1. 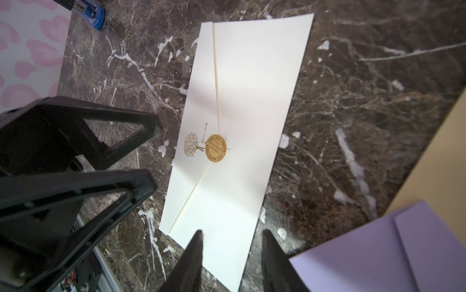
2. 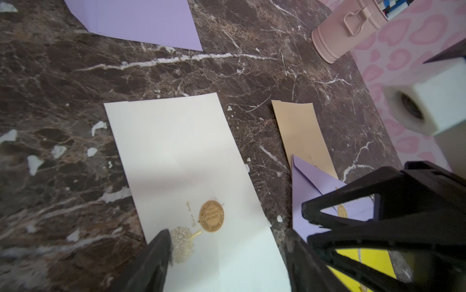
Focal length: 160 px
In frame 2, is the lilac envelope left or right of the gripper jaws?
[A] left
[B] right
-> B
